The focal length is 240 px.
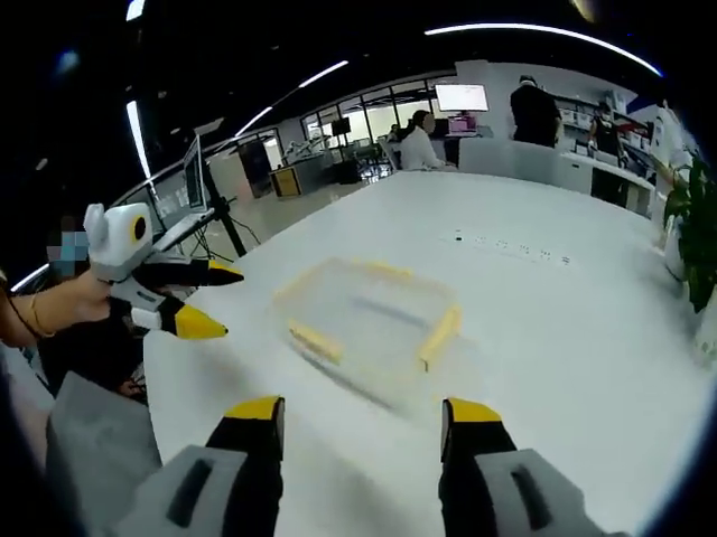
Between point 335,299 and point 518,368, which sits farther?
point 335,299

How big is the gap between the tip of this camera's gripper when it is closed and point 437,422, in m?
0.090

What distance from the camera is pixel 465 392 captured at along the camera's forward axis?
183 millimetres

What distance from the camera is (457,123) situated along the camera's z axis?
220.4 cm

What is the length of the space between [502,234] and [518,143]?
2.018 feet

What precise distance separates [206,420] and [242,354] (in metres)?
0.108

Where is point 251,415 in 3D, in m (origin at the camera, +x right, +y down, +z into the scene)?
(-0.045, 0.054, 0.080)

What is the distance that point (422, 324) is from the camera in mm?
257

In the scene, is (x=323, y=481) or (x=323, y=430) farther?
(x=323, y=430)

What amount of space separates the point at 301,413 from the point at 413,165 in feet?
7.179

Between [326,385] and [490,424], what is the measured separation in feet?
0.593

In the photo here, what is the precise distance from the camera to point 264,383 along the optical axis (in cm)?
24.1

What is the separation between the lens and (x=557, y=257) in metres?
0.293

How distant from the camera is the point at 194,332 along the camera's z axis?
17.2cm

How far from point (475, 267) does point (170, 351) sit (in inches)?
21.28

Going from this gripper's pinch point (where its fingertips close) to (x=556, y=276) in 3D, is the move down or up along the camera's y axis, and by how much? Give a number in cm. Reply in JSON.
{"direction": "up", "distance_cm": 6.8}

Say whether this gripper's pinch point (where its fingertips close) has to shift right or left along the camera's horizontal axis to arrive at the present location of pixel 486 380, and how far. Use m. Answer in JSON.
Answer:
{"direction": "right", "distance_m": 0.106}

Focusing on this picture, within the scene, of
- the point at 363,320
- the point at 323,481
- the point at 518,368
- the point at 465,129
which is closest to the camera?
the point at 323,481

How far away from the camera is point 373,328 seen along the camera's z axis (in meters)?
0.269

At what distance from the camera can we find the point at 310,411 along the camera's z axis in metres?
0.203

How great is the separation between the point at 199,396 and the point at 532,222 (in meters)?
0.673

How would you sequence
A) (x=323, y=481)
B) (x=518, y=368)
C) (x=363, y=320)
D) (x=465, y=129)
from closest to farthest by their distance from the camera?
1. (x=323, y=481)
2. (x=518, y=368)
3. (x=363, y=320)
4. (x=465, y=129)

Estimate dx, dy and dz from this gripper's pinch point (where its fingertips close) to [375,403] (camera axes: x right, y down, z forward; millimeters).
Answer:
(2, 52, 69)

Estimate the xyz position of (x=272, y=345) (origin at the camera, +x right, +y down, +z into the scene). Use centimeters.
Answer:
(-11.5, 7.8, 28.9)

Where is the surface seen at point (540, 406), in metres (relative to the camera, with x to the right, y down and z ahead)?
(0.158, 0.107, 0.143)

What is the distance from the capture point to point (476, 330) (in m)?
0.235

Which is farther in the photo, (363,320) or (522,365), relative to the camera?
(363,320)
